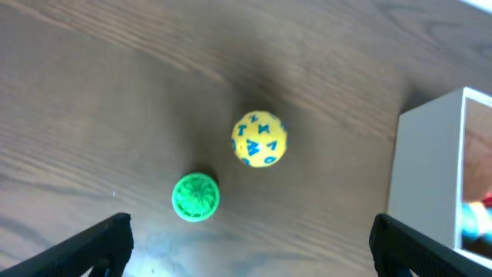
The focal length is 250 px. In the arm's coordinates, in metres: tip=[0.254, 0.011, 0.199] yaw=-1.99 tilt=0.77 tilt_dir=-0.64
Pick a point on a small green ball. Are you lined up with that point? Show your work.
Small green ball: pixel (195, 197)
Where the gripper would land if it went straight down: (210, 217)
Offset right in the image ≈ -0.017 m
Offset up in the image ≈ 0.022 m
Image right, in the arm's axes = (cos(yaw), sin(yaw)) = (cos(-1.99), sin(-1.99)) = (-0.407, -0.913)
Image up, in the arm's axes = (-sin(yaw), cos(yaw)) = (0.913, -0.407)
Move = offset right * image right + offset up * image up = -0.017 * (-0.407, -0.913) + 0.022 * (0.913, -0.407) = (0.027, 0.007) m
Target = tip + move = (0.254, 0.011) + (0.027, 0.007) = (0.281, 0.018) m
Distance to move = sqrt(0.027^2 + 0.007^2) = 0.028 m
Lined up (within 0.02 m)? 0.028 >= 0.02, so no
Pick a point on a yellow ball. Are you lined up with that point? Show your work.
Yellow ball: pixel (258, 138)
Where the gripper would land if it went straight down: (210, 217)
Offset right in the image ≈ 0.043 m
Offset up in the image ≈ 0.080 m
Image right, in the arm's axes = (cos(yaw), sin(yaw)) = (cos(-1.99), sin(-1.99)) = (-0.407, -0.913)
Image up, in the arm's axes = (-sin(yaw), cos(yaw)) = (0.913, -0.407)
Move = offset right * image right + offset up * image up = 0.043 * (-0.407, -0.913) + 0.080 * (0.913, -0.407) = (0.056, -0.072) m
Target = tip + move = (0.254, 0.011) + (0.056, -0.072) = (0.310, -0.061) m
Distance to move = sqrt(0.056^2 + (-0.072)^2) = 0.091 m
Lined up (within 0.02 m)? 0.091 >= 0.02, so no
